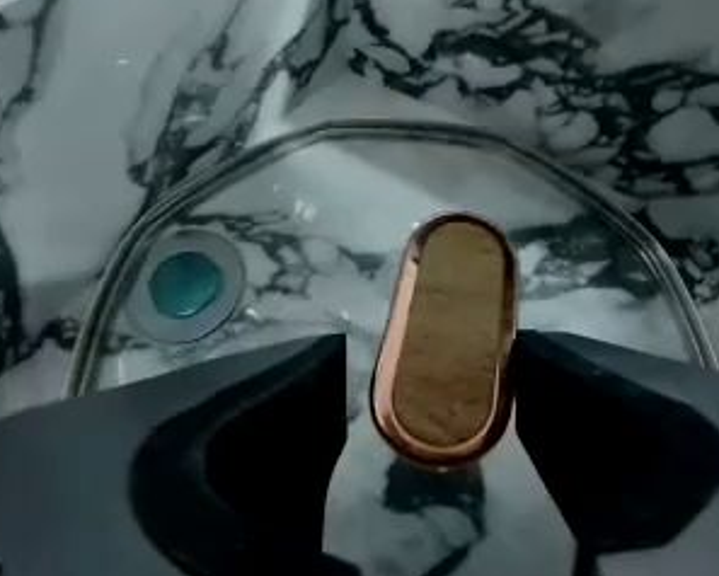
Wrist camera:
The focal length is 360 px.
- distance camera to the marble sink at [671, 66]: 5 in.
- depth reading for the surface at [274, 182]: 8 in.
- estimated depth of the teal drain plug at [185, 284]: 7 in.
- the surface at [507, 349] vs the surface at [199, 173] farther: The surface at [199, 173].
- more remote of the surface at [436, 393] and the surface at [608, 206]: The surface at [608, 206].
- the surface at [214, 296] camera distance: 7 in.
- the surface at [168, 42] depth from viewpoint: 5 in.
